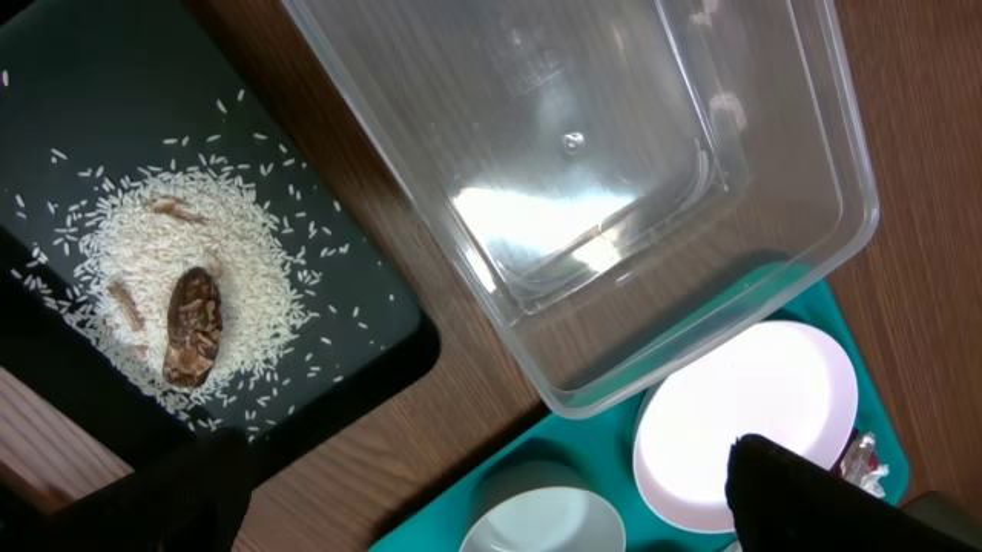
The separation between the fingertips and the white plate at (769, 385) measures 14.4 inches.
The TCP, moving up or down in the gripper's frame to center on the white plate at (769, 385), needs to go 6.8 inches down.
